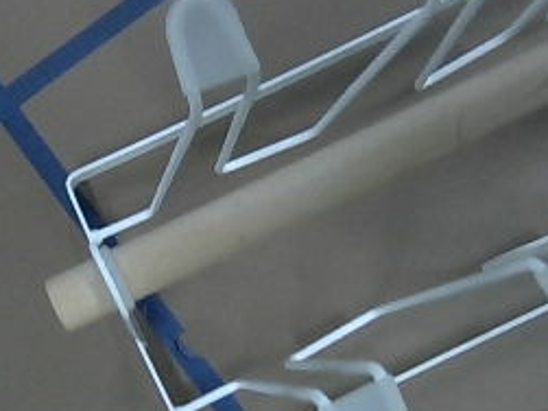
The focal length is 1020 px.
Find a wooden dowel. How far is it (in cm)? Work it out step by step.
Position in the image: (479, 103)
Opposite edges: (489, 68), (514, 120)
Apparent span = sqrt((514 - 489)^2 + (120 - 68)^2) = 58 px
Physical span ≈ 1.3 cm
Depth = focal length * physical span / apparent span = 1020 * 1.3 / 58 = 22.9 cm
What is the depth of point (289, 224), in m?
0.24
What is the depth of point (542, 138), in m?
0.41
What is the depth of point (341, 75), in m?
0.41
